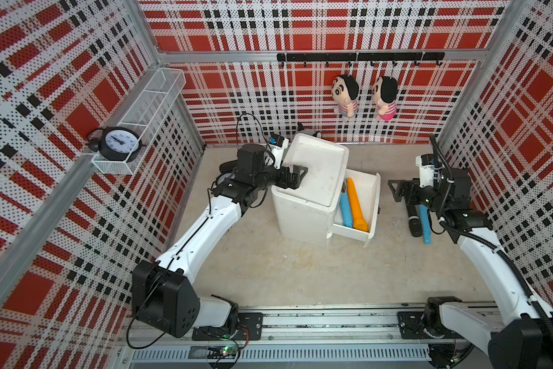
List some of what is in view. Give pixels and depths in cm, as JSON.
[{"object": "white three-drawer cabinet", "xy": [307, 212], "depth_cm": 73.2}, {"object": "grey plush toy", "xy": [301, 129], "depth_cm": 100.0}, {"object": "black hook rail", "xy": [349, 58], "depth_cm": 90.3}, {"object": "boy doll striped shirt", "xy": [345, 88], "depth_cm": 92.7}, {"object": "boy doll pink shirt", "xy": [385, 89], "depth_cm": 94.8}]
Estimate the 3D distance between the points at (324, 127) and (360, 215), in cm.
53.0
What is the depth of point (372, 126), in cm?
123.3
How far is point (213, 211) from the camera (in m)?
0.521
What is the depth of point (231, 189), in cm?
57.1
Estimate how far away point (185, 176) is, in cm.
114.4
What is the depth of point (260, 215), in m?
0.992
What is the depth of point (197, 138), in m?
1.194
